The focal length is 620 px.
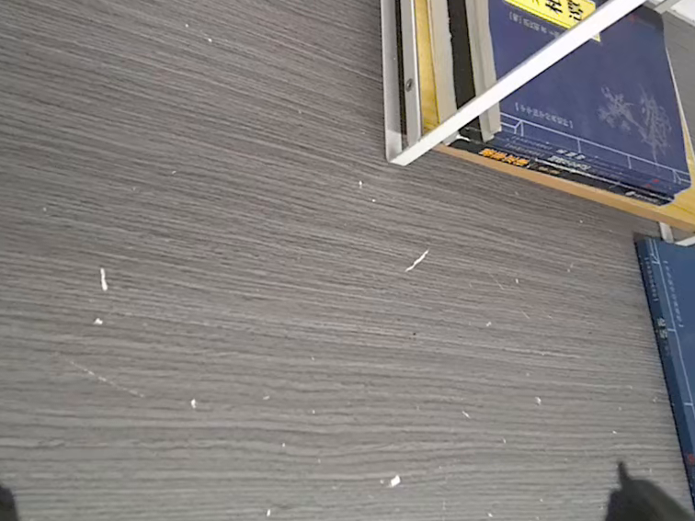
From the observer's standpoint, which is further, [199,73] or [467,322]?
[467,322]

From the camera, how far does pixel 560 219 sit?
1.554ft

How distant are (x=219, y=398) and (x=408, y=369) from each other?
0.114 metres

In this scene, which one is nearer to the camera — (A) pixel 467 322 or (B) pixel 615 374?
(A) pixel 467 322

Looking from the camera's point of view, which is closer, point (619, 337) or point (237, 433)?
point (237, 433)

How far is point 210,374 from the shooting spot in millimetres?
298

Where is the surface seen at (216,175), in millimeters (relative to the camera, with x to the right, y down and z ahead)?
(-71, -44, 324)

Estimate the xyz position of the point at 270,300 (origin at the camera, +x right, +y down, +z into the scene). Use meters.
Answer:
(-0.041, 0.017, 0.325)

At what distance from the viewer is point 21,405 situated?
0.826ft

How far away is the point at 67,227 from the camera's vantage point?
0.276 meters

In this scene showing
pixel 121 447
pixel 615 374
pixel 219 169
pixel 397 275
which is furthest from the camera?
pixel 615 374

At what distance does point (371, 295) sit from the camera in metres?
0.361

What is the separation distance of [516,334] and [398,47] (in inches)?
7.68

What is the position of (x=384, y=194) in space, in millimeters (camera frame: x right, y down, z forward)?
(22, -41, 385)

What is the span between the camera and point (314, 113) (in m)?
0.371

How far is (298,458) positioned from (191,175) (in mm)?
142

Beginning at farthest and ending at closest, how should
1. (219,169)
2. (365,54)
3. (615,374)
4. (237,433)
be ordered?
(615,374)
(365,54)
(219,169)
(237,433)

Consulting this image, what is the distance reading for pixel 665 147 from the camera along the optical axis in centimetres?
44.4

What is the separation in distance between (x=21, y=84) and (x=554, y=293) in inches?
14.10

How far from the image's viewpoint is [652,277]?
0.504 meters

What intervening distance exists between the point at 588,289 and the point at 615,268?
0.041 m

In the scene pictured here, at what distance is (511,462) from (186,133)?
0.846 feet

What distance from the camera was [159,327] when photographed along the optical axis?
0.950 feet
